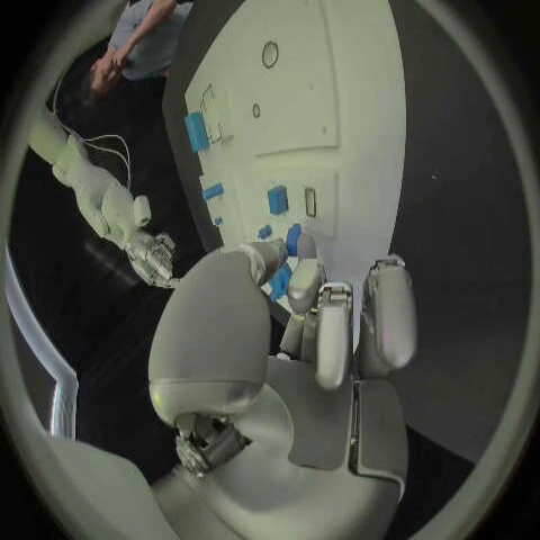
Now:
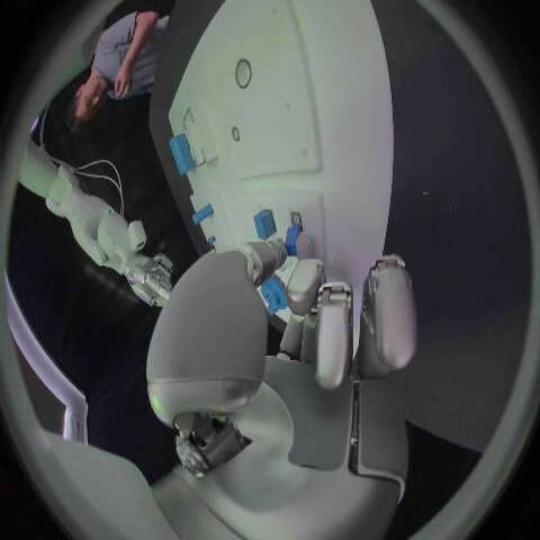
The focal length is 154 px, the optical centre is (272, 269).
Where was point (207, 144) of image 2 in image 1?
[225, 120]
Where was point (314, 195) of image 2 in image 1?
[330, 173]
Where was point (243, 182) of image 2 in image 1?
[258, 159]
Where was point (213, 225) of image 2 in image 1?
[221, 205]
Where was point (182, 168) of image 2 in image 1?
[195, 145]
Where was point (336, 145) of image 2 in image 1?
[354, 127]
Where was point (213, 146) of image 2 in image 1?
[230, 123]
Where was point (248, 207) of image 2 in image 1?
[261, 184]
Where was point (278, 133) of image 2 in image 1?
[299, 111]
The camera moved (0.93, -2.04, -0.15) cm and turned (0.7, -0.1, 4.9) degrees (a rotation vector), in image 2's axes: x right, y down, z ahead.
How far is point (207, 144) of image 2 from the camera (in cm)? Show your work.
Same point in image 1: (225, 120)
Lens distortion: too large to triangulate
Estimated depth ≈ 16.9 cm
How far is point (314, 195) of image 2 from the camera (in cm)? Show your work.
Same point in image 1: (330, 173)
Lens distortion: too large to triangulate
Estimated depth ≈ 12.4 cm
